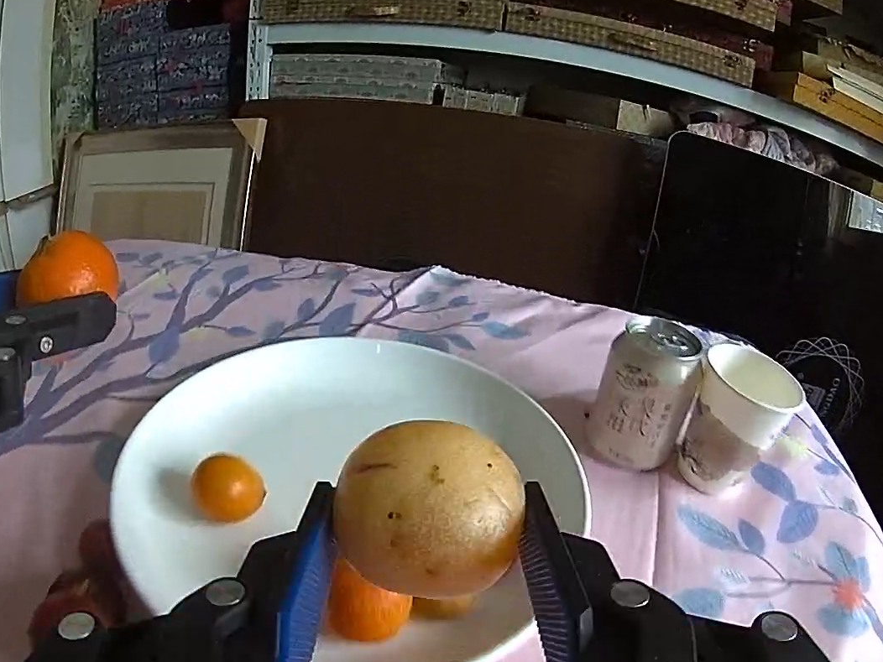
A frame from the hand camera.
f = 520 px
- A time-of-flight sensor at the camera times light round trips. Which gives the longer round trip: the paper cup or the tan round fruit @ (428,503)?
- the paper cup
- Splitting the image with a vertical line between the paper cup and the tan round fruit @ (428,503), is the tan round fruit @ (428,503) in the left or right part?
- left
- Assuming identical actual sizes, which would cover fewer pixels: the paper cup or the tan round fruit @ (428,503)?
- the paper cup
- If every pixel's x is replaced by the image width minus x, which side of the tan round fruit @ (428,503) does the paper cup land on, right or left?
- left
